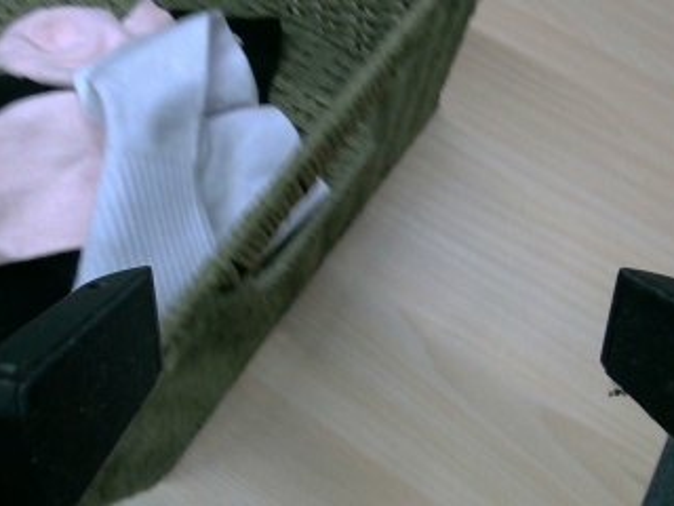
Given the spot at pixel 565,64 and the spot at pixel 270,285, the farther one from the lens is the spot at pixel 565,64.
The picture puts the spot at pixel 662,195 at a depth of 10.4 inches.
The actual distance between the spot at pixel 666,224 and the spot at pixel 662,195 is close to 0.7 inches.
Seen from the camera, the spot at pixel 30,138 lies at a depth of 8.9 inches.
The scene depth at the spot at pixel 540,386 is 9.0 inches.
